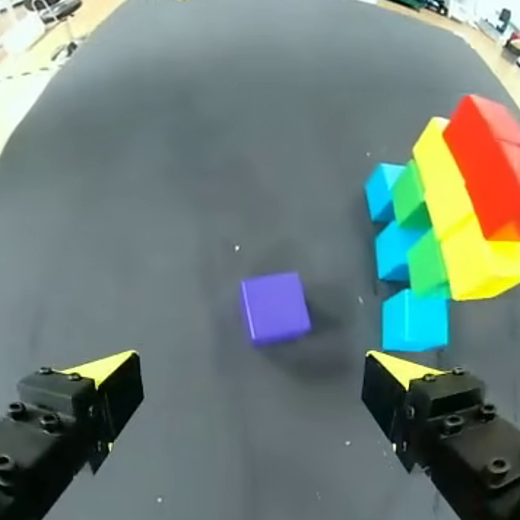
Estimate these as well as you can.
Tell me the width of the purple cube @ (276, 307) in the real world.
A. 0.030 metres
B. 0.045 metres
A.

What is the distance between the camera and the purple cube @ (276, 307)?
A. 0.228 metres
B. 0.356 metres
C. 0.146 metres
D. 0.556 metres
C.

